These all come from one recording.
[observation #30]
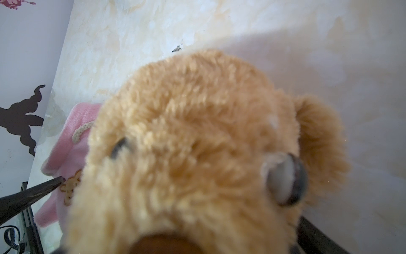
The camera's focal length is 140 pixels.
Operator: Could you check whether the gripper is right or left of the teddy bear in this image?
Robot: right
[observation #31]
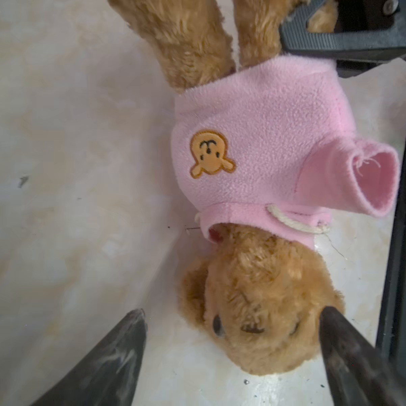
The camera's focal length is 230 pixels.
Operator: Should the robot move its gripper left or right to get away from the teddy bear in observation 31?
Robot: left
